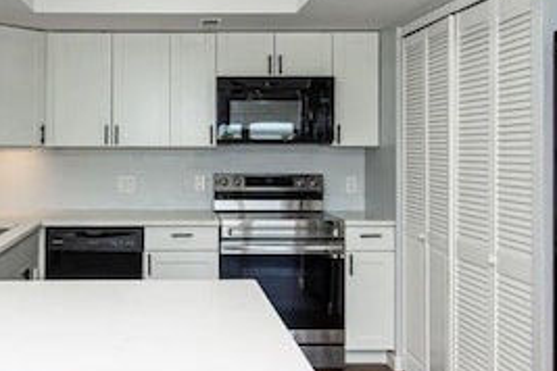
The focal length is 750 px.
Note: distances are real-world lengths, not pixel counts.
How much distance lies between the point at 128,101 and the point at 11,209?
1092 millimetres

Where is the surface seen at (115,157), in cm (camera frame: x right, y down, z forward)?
(-107, -18, 483)

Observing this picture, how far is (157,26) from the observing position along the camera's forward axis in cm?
429

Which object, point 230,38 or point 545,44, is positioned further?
point 230,38

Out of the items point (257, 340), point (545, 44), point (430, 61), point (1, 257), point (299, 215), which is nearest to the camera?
point (257, 340)

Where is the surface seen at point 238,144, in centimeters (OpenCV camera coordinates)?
(-24, -24, 448)

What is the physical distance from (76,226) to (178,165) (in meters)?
0.94

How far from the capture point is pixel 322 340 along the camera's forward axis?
433 cm

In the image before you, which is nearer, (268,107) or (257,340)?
(257,340)

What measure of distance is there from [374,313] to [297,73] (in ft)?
4.86

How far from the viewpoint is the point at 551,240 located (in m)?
2.72

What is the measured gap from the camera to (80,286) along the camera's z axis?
224cm

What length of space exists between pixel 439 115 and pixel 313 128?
949mm

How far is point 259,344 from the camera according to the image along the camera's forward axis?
162 cm

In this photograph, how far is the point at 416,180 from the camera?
410 cm

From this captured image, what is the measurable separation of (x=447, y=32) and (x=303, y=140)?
46.5 inches

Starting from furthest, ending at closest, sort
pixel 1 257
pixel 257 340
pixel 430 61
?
pixel 430 61 > pixel 1 257 > pixel 257 340

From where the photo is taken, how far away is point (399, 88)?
14.1ft

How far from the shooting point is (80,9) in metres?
3.81

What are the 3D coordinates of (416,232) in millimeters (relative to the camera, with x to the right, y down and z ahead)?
(717, 248, 4103)

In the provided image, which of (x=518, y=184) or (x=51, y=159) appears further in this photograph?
(x=51, y=159)

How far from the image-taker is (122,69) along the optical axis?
14.5 feet

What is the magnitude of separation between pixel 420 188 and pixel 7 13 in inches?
91.8
